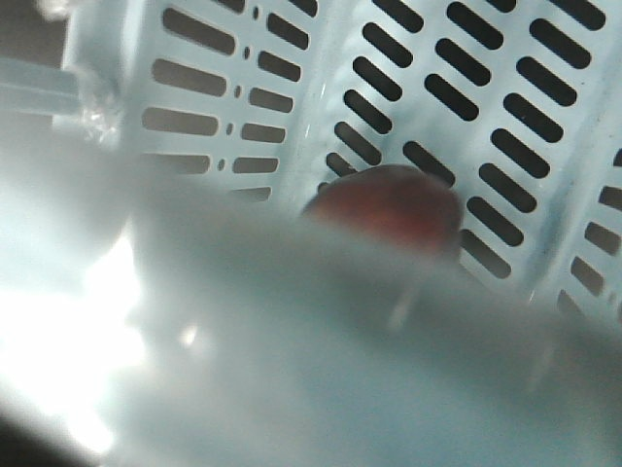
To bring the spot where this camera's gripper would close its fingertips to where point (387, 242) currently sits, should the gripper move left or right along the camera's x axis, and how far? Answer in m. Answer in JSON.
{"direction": "right", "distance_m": 0.025}

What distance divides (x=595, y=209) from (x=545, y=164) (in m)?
0.031

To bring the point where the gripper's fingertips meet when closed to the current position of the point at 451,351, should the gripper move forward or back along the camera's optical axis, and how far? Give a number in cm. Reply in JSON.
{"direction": "forward", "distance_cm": 5.7}

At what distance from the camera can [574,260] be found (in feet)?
0.716

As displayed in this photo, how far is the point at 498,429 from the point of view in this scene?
0.324 ft

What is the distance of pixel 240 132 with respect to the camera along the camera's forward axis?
7.96 inches

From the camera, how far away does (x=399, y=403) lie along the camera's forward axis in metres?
0.090

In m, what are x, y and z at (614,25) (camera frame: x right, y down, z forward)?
(0.140, -0.093, 0.220)

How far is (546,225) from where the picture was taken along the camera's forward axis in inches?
9.58

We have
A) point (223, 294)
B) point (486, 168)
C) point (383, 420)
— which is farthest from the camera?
point (486, 168)

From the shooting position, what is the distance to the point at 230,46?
17.3 centimetres

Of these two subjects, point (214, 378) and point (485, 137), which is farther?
point (485, 137)

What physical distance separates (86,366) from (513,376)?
3.08 inches

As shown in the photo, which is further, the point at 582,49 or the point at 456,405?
the point at 582,49

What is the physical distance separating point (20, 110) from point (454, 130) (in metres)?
0.199

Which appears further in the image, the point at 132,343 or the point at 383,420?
the point at 132,343

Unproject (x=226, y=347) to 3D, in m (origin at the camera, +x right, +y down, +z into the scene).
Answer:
(-0.017, 0.024, 0.095)

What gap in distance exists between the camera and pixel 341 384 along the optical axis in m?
0.082

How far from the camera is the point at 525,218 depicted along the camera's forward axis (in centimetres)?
23.6

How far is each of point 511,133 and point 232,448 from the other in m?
0.206

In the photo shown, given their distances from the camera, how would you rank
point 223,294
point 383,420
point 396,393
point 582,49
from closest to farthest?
point 383,420
point 396,393
point 223,294
point 582,49

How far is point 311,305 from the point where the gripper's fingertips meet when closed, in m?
0.010

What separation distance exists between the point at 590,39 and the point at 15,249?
0.774 ft

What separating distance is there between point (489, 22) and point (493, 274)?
122 mm

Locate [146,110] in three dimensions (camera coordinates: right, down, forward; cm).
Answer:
(-5.1, -3.6, 14.6)

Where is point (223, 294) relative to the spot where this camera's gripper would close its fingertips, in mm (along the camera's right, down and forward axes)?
(-24, -12, 9)

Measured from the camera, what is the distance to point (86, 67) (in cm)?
14.2
